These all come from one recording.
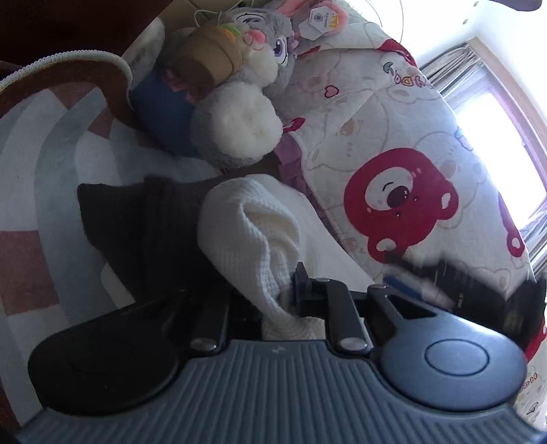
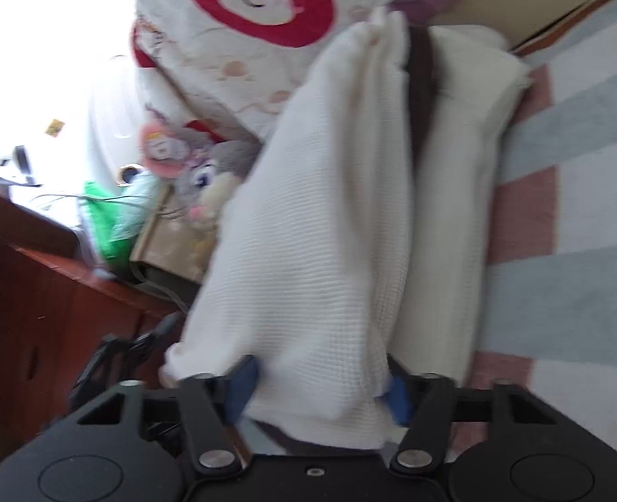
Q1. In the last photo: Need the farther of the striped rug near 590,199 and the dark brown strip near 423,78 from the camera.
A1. dark brown strip

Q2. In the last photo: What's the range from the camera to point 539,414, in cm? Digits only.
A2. 6.0

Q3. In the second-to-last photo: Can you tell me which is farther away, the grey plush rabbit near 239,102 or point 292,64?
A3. point 292,64

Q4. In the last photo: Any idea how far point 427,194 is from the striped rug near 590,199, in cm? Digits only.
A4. 10.7

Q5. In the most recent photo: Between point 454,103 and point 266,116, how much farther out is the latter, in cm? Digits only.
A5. 25.4

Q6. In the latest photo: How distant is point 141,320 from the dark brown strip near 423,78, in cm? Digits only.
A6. 49.8

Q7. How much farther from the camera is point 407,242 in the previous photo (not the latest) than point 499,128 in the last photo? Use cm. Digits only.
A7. 23.3

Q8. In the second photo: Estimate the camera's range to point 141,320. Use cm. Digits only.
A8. 47.7

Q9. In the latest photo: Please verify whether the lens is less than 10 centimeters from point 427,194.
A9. Nope.

